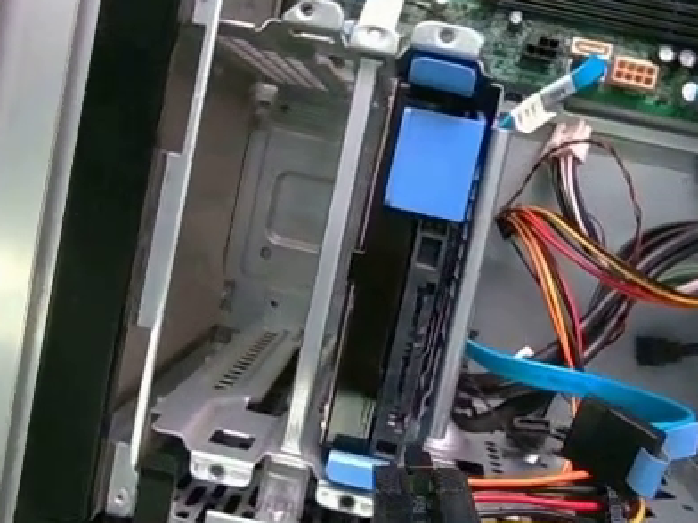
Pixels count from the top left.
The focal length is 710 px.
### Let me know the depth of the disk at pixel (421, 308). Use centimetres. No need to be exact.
19

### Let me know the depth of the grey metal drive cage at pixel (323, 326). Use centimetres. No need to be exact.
19

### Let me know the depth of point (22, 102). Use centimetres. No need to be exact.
35

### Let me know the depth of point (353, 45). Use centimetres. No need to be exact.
18

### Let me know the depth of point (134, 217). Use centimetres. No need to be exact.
17

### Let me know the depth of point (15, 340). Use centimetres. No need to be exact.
37

